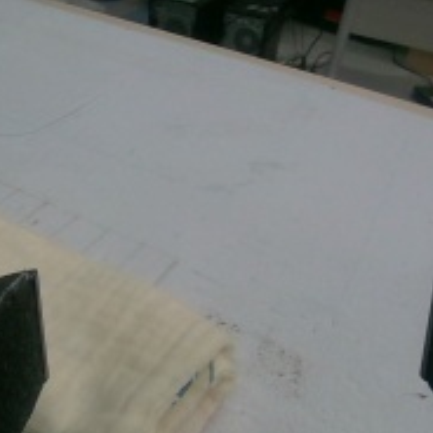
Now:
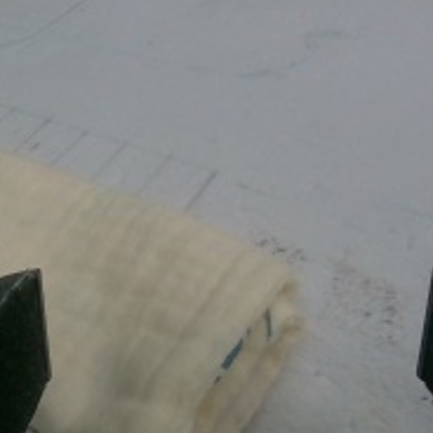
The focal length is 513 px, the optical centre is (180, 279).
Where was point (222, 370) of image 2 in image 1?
[177, 397]
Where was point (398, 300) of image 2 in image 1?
[303, 366]
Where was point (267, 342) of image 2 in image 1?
[209, 385]
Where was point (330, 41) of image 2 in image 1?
[270, 170]
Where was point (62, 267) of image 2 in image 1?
[60, 316]
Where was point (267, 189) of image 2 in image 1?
[215, 276]
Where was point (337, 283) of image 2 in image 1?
[261, 350]
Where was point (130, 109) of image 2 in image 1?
[113, 202]
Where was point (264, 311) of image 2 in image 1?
[209, 362]
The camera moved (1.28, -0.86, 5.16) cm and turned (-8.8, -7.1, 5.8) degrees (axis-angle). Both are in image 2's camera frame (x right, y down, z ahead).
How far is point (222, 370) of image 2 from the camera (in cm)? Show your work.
Match in image 1: (177, 397)
Lens distortion: small
Corrected for the turn = (177, 397) rotated by (8.8, 7.1, -5.8) degrees = (248, 313)
Disparity in y = 313 - 370 = -57 px
Pixels from centre = 313 - 279 = 34 px
Depth = (focal length * move down - pixels from centre * move ahead) / disparity = (513 * (-0.86) - 34 * 5.16) / (-57) = (-441.18 - 175.44) / (-57) = -616.62 / (-57) = 10.8 cm
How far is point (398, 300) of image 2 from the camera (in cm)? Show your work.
Match in image 1: (303, 366)
Lens distortion: small
Corrected for the turn = (303, 366) rotated by (8.8, 7.1, -5.8) degrees = (375, 272)
Disparity in y = 272 - 300 = -28 px
Pixels from centre = 272 - 279 = -7 px
Depth = (focal length * move down - pixels from centre * move ahead) / disparity = (513 * (-0.86) - (-7) * 5.16) / (-28) = (-441.18 - (-36.12)) / (-28) = -405.06 / (-28) = 14.5 cm
